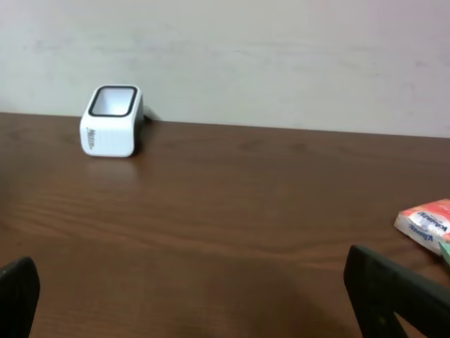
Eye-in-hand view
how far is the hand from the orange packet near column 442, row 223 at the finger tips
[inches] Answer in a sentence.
The distance separating the orange packet near column 442, row 223 from the fingertips is 14.7 inches.
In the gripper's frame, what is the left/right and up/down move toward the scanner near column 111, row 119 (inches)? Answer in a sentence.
To line the gripper up with the scanner near column 111, row 119 in its own frame, it should move 4.7 inches to the left and 2.3 inches down.
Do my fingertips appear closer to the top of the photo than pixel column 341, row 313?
Yes.
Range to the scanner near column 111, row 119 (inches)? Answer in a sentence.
From the lens, the scanner near column 111, row 119 is about 18.9 inches away.
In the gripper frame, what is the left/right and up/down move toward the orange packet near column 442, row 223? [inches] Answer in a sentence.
Aligning the claw with the orange packet near column 442, row 223 in the gripper frame takes 11.2 inches to the right and 4.9 inches down.
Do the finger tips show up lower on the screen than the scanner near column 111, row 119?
Yes.
